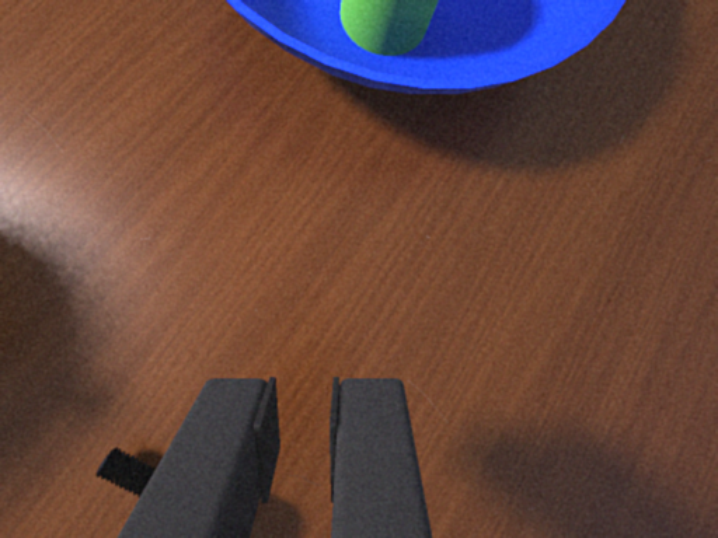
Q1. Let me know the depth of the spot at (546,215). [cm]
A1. 18.7 cm.

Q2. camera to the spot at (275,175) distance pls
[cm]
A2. 17.3 cm.

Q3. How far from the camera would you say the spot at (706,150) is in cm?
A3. 20.4 cm.

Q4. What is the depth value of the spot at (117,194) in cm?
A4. 16.3 cm.

